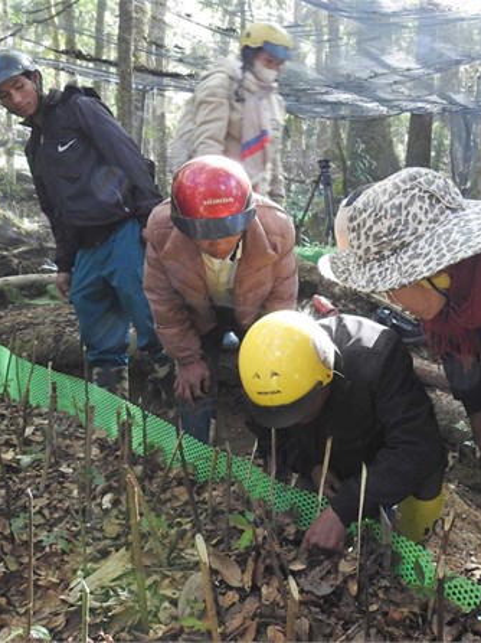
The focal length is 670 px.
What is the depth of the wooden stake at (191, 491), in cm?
213.6
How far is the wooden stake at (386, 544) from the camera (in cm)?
206.1
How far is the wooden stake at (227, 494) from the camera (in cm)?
222.9
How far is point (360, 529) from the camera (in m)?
2.019
